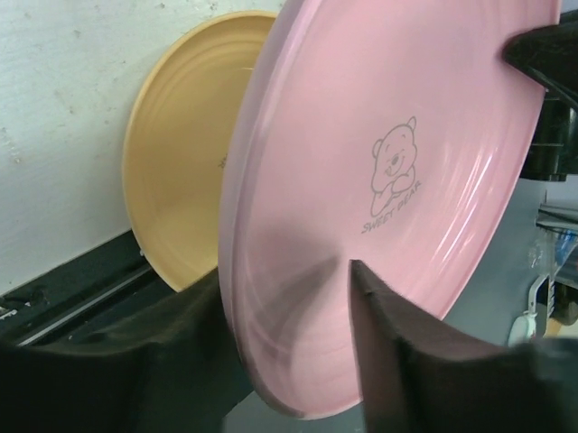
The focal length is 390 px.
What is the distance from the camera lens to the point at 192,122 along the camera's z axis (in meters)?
0.248

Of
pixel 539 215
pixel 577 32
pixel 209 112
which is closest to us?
pixel 577 32

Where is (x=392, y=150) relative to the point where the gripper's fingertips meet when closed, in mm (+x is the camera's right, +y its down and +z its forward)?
(39, -46, 7)

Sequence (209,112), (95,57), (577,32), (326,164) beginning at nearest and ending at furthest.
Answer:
(326,164)
(577,32)
(95,57)
(209,112)

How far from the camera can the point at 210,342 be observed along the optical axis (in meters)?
0.102

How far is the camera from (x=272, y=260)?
0.401ft

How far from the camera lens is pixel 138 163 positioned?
0.222m

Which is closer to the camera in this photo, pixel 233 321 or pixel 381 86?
pixel 233 321

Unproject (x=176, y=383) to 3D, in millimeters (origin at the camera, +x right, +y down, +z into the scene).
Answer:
(-22, 33, 77)

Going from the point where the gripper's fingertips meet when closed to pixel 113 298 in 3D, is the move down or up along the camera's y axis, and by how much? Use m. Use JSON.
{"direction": "down", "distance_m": 0.031}

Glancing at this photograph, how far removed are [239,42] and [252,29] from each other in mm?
11

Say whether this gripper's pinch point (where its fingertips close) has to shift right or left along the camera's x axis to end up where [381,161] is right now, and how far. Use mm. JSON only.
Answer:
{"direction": "right", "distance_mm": 34}

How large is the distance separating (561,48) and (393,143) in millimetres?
91

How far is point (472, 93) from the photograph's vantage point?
18.4cm

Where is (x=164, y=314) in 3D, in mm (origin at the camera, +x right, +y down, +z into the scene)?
(-28, 22, 90)

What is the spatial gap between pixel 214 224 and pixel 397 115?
15.8 cm

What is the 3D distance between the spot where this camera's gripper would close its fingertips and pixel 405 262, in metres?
0.076

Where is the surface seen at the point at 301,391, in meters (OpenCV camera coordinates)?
(0.005, 0.064, 0.140)

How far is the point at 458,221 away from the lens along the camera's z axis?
214 mm

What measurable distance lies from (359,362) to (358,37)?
98 mm

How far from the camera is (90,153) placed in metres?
0.221

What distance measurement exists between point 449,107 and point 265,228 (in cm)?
11.5

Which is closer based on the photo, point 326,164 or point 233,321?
point 233,321

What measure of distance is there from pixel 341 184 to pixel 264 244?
1.61 inches

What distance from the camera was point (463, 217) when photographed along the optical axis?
0.704 feet

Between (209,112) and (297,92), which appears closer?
(297,92)

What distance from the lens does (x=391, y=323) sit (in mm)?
82
